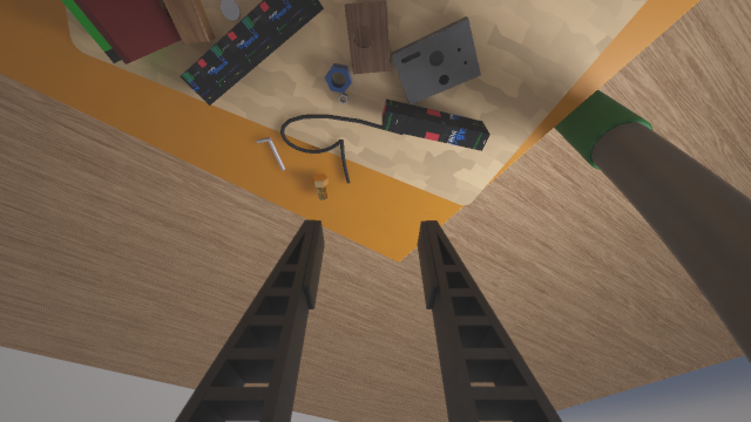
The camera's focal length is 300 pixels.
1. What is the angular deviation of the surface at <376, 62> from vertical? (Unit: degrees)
~90 deg
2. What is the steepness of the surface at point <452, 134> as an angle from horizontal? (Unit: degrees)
~1 deg
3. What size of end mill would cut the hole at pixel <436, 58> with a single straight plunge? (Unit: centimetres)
~1.9 cm
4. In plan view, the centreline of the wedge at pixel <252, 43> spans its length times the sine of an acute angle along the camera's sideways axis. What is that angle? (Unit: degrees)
~55 deg
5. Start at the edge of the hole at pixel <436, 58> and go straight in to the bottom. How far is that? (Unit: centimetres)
~1.0 cm
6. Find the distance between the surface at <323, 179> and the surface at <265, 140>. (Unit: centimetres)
~11.1 cm
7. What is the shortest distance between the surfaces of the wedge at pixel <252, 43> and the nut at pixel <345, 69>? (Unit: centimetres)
~5.6 cm
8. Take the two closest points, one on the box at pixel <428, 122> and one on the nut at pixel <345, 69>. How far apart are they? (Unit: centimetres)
~5.5 cm
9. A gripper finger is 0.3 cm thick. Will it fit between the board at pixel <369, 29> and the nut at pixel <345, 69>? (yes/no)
yes
